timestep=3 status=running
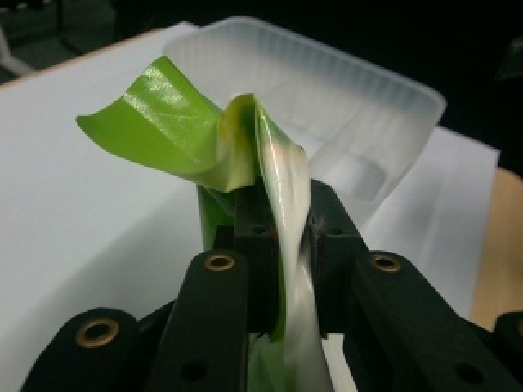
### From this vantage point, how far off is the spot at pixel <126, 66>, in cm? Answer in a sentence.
The spot at pixel <126, 66> has a depth from the camera of 45.1 cm.

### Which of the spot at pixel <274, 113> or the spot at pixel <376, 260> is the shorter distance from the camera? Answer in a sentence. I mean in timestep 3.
Measured from the camera, the closer of the spot at pixel <274, 113> and the spot at pixel <376, 260> is the spot at pixel <376, 260>.

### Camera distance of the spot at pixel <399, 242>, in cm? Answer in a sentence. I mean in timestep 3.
From where the picture was taken, the spot at pixel <399, 242> is about 31.5 cm away.

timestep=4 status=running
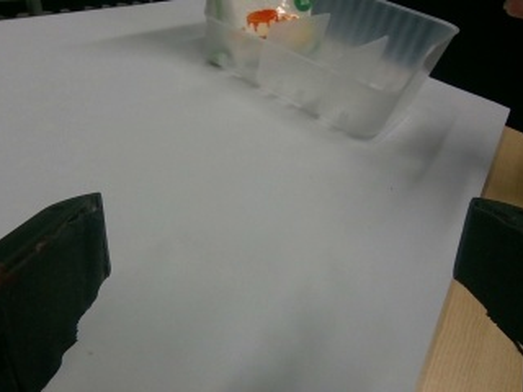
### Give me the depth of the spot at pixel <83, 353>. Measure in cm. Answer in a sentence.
Looking through the camera, the spot at pixel <83, 353> is about 15.0 cm away.

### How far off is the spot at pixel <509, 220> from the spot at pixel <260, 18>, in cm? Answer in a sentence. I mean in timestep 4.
Going straight from the spot at pixel <260, 18> to the spot at pixel <509, 220> covers 36.8 cm.

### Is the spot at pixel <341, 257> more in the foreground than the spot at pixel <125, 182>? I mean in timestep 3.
Yep

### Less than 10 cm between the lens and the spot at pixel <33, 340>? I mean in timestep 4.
Yep

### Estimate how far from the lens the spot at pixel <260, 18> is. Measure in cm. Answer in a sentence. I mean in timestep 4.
From where the picture was taken, the spot at pixel <260, 18> is about 38.1 cm away.

